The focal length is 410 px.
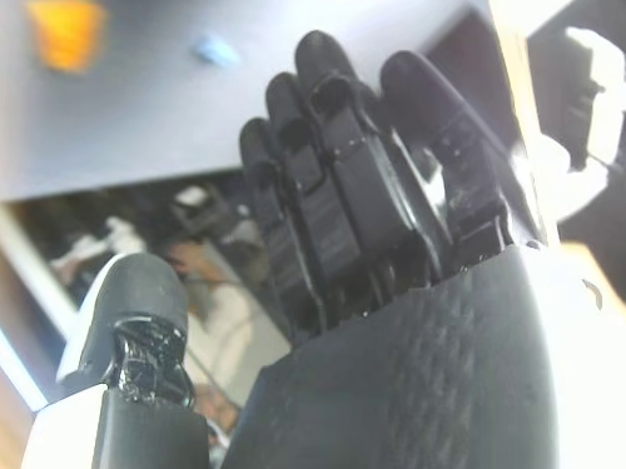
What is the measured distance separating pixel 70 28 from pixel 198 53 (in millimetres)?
124

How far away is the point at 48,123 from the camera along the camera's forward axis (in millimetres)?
314

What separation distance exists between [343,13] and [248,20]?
12.8cm

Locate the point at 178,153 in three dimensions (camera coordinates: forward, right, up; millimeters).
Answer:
(471, -149, 91)

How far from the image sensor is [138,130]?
391 mm

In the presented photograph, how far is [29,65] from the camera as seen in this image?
10.37 inches

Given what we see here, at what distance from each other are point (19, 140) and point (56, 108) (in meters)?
0.037

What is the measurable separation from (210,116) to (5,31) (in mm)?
224

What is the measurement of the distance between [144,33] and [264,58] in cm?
14.5

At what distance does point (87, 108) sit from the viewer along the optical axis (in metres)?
0.327

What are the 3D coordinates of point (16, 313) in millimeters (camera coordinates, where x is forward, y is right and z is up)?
(523, -365, -98)

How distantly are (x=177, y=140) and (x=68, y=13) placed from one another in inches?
8.27

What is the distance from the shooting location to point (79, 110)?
1.062ft

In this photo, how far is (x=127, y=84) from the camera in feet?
1.092

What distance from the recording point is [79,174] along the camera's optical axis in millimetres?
388

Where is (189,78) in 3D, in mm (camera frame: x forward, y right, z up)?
(376, -109, 139)

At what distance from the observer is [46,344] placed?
521 mm

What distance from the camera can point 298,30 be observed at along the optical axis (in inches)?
16.37
